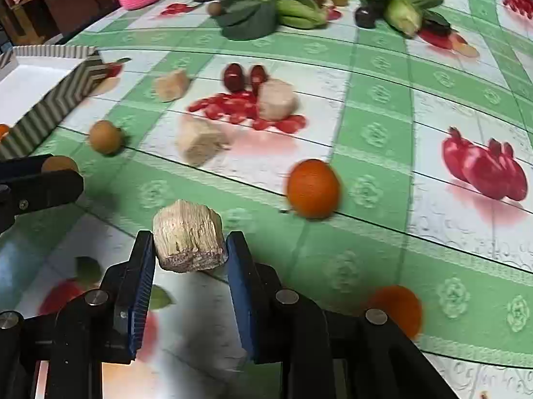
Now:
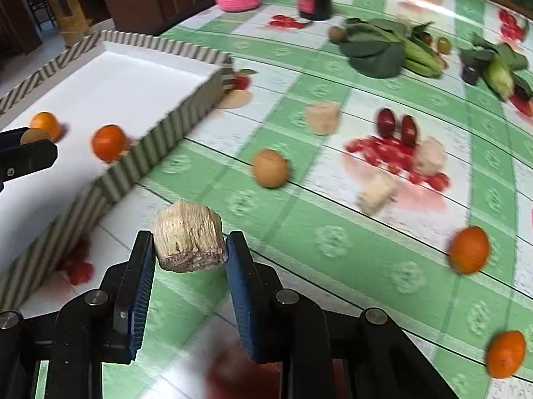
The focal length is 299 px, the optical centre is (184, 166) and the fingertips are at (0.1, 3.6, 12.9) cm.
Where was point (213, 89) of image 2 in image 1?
[78, 80]
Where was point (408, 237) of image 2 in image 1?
[240, 183]
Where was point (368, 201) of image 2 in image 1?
[182, 150]
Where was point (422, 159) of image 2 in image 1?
[262, 103]
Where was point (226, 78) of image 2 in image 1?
[94, 69]
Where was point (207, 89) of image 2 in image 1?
[70, 81]
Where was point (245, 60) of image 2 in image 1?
[125, 50]
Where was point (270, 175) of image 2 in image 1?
[101, 142]
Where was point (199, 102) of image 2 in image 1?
[65, 93]
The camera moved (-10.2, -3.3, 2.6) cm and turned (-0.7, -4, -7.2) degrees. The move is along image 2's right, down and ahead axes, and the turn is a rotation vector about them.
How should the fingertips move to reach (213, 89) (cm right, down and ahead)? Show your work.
In image 1: (78, 80)
Lens distortion: too large to triangulate
Depth by eye: about 26.8 cm
Right of the camera = (x - centre x) * depth / focal length = (213 - 184) * 26.8 / 299 = 2.6 cm
Down from the camera = (y - centre y) * depth / focal length = (89 - 166) * 26.8 / 299 = -6.9 cm
From the fingertips = (right, down, depth) - fingertips = (2.6, -6.9, 26.8) - (0.1, 3.6, 12.9) = (2.5, -10.5, 13.9) cm
Between the fingers? no
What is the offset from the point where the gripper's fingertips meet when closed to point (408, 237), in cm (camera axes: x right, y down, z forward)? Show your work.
In image 1: (240, 183)
Lens distortion: too large to triangulate
Depth by eye: about 15.1 cm
Right of the camera: about 14.7 cm
Down from the camera: about 4.7 cm
From the fingertips = (right, down, depth) - fingertips = (14.7, 4.7, 15.1) - (0.1, 3.6, 12.9) = (14.6, 1.1, 2.2) cm
Between the fingers? no
